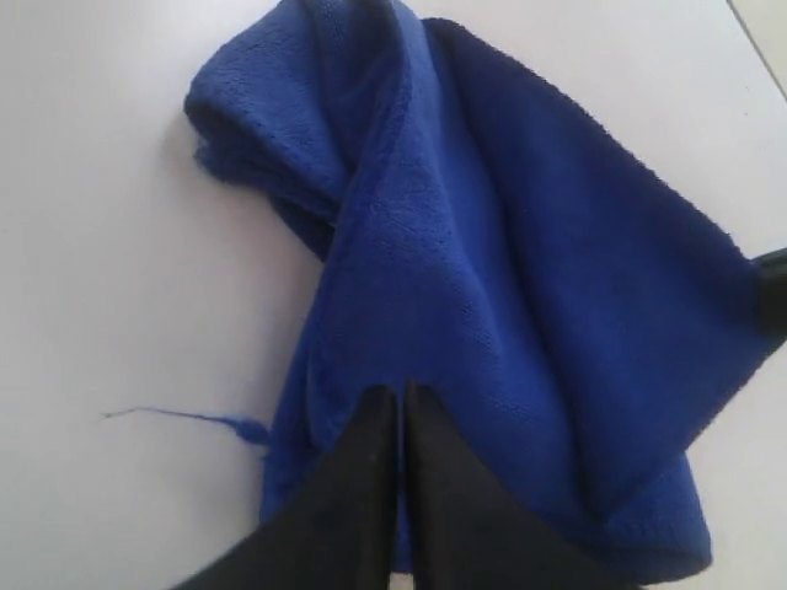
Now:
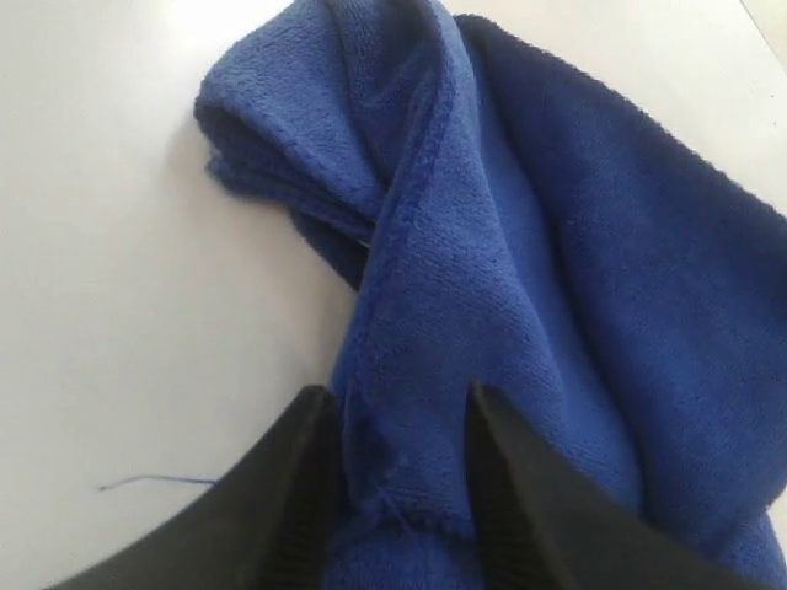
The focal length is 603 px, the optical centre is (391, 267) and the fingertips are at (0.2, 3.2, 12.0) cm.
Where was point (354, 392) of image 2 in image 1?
[316, 349]
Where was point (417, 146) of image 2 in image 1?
[376, 142]
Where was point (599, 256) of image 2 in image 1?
[544, 237]
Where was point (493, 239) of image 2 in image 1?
[442, 222]
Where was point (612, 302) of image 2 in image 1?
[553, 277]
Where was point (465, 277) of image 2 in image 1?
[414, 255]
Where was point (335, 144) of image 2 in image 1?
[308, 136]
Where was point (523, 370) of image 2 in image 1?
[465, 336]
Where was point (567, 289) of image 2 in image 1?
[516, 266]
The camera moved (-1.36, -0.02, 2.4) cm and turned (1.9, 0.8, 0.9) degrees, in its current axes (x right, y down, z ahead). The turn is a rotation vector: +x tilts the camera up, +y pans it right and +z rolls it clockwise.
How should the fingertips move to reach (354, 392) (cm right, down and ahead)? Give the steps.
In image 1: (316, 349)
Lens distortion: small
With the camera's turn undone = (316, 349) rotated by (-1.9, -0.8, -0.9) degrees = (308, 371)
Shift in x = 308 - 354 = -46 px
Pixels from centre = 308 - 391 = -83 px
Depth = (focal length * move right - pixels from centre * move ahead) / shift = (603 * (-1.36) - (-83) * 2.4) / (-46) = (-820.08 - (-199.2)) / (-46) = -620.88 / (-46) = 13.5 cm
Right of the camera = (x - centre x) * depth / focal length = (354 - 391) * 13.5 / 603 = -0.8 cm
Down from the camera = (y - centre y) * depth / focal length = (392 - 267) * 13.5 / 603 = 2.8 cm
From the fingertips = (right, down, depth) - fingertips = (-0.8, 2.8, 13.5) - (0.2, 3.2, 12.0) = (-1.0, -0.4, 1.5) cm
Would the fingertips close on that exact spot? no
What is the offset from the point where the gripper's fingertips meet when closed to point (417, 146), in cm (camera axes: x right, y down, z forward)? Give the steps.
In image 1: (376, 142)
Lens distortion: small
With the camera's turn undone = (376, 142) rotated by (-1.9, -0.8, -0.9) degrees = (366, 163)
Shift in x = 366 - 417 = -51 px
Pixels from centre = 366 - 391 = -25 px
Depth = (focal length * move right - pixels from centre * move ahead) / shift = (603 * (-1.36) - (-25) * 2.4) / (-51) = (-820.08 - (-60)) / (-51) = -760.08 / (-51) = 14.9 cm
Right of the camera = (x - centre x) * depth / focal length = (417 - 391) * 14.9 / 603 = 0.6 cm
Down from the camera = (y - centre y) * depth / focal length = (146 - 267) * 14.9 / 603 = -3.0 cm
From the fingertips = (right, down, depth) - fingertips = (0.6, -3.0, 14.9) - (0.2, 3.2, 12.0) = (0.4, -6.2, 2.9) cm
Would the fingertips close on that exact spot? no
